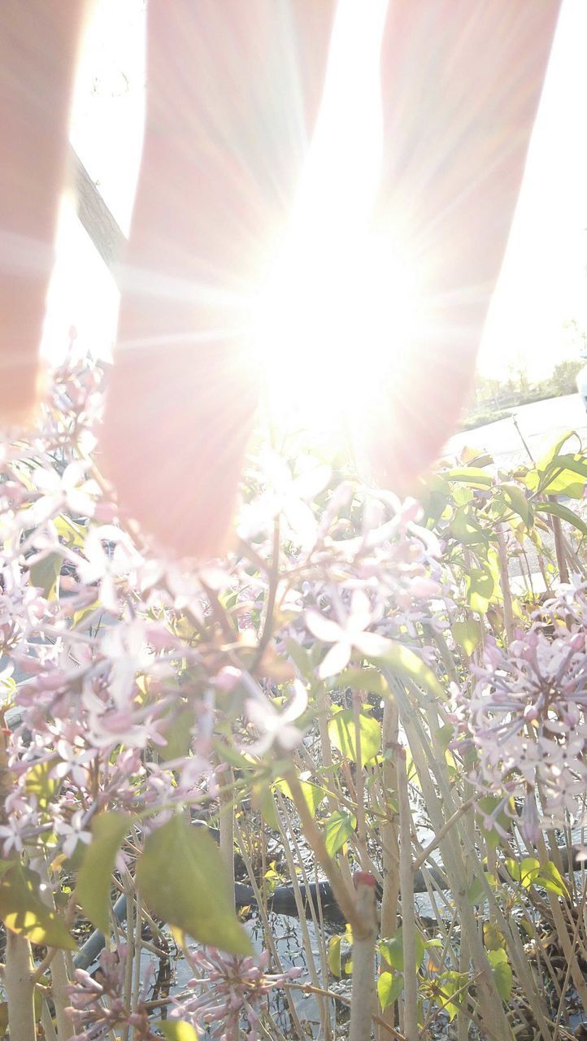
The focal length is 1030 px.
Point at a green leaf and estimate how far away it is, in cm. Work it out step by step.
Location: (190, 886)
Edges: (156, 831), (234, 954)
Span in the image = sqrt((234 - 156)^2 + (954 - 831)^2) = 146 px
Real span ≈ 3.5 cm
Depth = focal length * real span / span in the image = 1030 * 3.5 / 146 = 24.7 cm
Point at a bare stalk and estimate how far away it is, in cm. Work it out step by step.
Location: (325, 855)
Edges: (287, 773), (360, 935)
Span in the image = sqrt((360 - 287)^2 + (935 - 773)^2) = 178 px
Real span ≈ 5.1 cm
Depth = focal length * real span / span in the image = 1030 * 5.1 / 178 = 29.5 cm
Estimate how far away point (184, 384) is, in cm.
30.2
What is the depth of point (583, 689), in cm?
36.1
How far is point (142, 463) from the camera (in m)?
0.280
